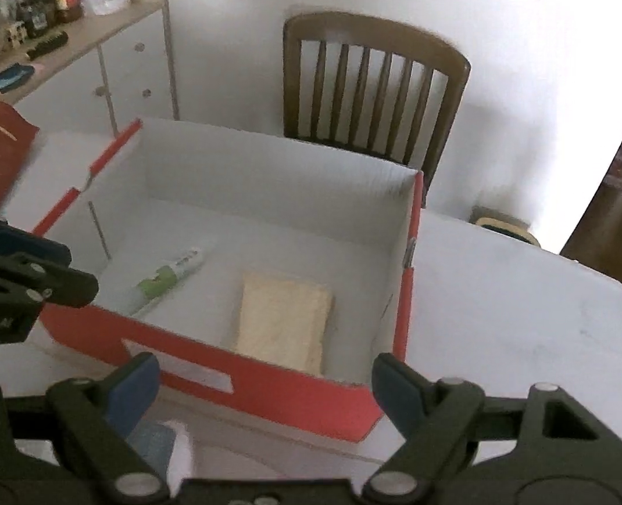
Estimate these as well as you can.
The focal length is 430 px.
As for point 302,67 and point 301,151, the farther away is point 302,67.
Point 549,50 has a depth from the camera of 85.9 cm.
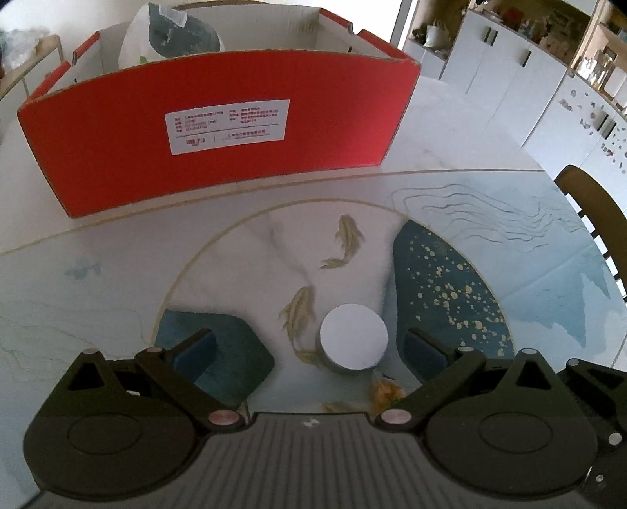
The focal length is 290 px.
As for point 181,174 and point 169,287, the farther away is point 181,174.
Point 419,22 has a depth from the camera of 200.8 cm.
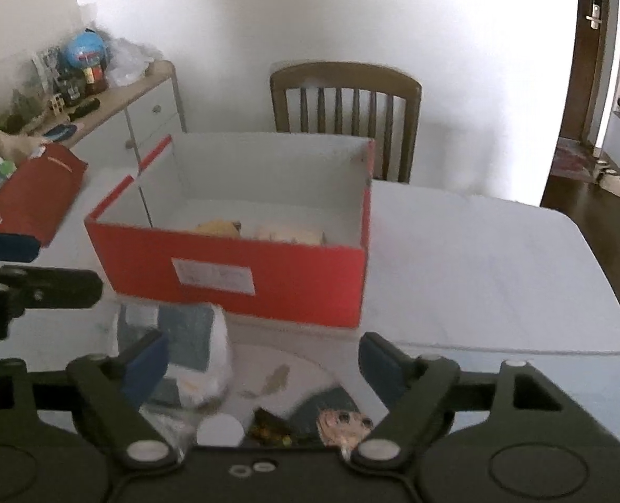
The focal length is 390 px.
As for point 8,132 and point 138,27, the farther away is point 138,27.
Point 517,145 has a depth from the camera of 113.8 cm.
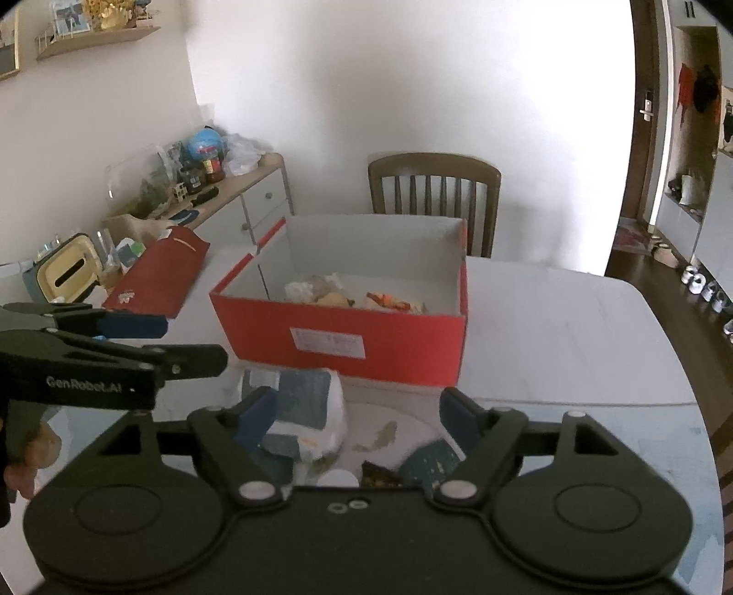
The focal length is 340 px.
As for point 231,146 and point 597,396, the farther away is point 231,146.
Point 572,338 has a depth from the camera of 39.4 cm.
